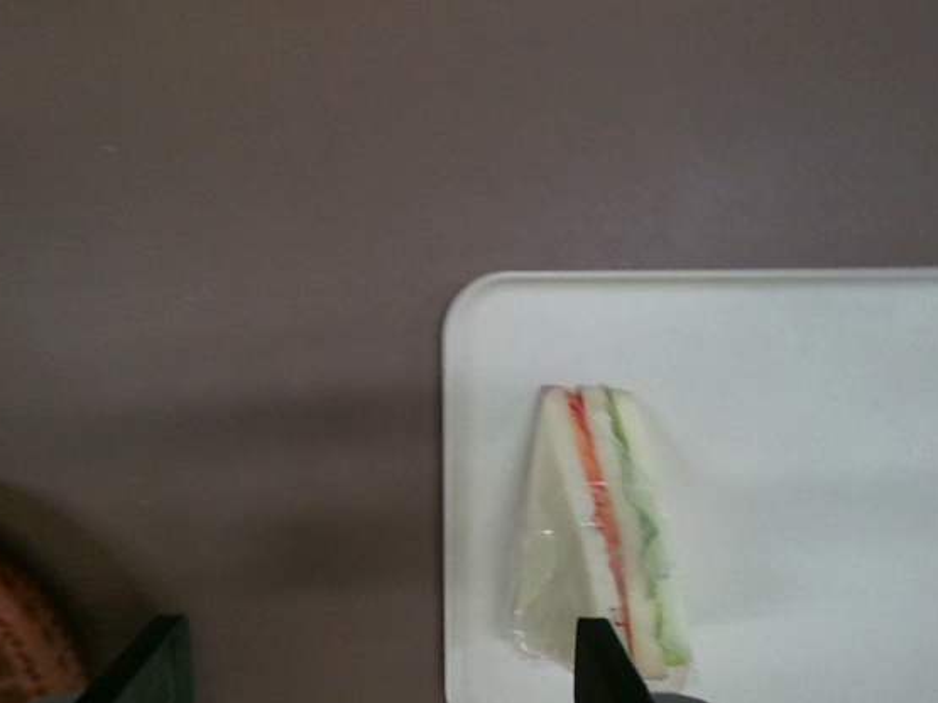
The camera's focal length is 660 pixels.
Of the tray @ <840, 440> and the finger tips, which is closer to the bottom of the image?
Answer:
the finger tips
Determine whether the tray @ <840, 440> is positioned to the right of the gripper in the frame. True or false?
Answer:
true
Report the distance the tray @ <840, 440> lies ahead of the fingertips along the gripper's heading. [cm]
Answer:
18.4
